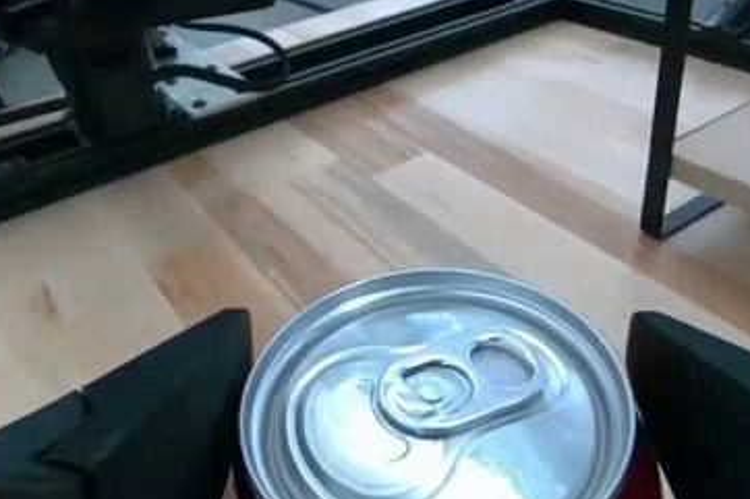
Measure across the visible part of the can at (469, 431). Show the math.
Real size ≈ 5.1 cm
Edge pixels: (241, 431), (641, 431)
Apparent size = 641 − 241 = 400 px
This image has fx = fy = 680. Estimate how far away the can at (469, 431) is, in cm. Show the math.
Depth = focal length × real size / apparent size = 680 × 5.1 / 400 = 8.7 cm
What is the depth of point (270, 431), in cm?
8.7
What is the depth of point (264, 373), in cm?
9.3
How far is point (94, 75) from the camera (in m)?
0.387
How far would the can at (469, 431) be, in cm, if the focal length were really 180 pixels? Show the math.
Depth = focal length × real size / apparent size = 180 × 5.1 / 400 = 2.3 cm
